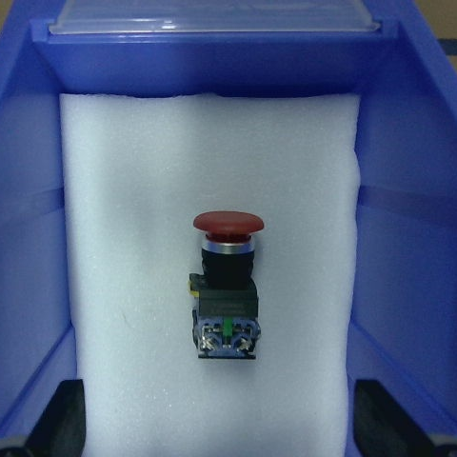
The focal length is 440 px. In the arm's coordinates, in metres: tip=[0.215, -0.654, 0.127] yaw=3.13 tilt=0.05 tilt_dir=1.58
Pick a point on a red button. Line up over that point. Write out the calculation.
Red button: at (228, 287)
Spot straight below the gripper: (211, 311)
Gap right in the picture ≈ 0.009 m
Gap up in the picture ≈ 0.013 m
Picture right, in the arm's axes = (cos(yaw), sin(yaw)) = (cos(3.13), sin(3.13)) = (-1.000, 0.012)
Picture up, in the arm's axes = (-sin(yaw), cos(yaw)) = (-0.012, -1.000)
Move = gap right × picture right + gap up × picture up = 0.009 × (-1.000, 0.012) + 0.013 × (-0.012, -1.000) = (-0.009, -0.013) m
New position = tip + move = (0.215, -0.654) + (-0.009, -0.013) = (0.206, -0.667) m
Distance to move = √((-0.009)² + (-0.013)²) = 0.016 m
Already lined up (within 0.02 m)? 0.016 < 0.02, so yes
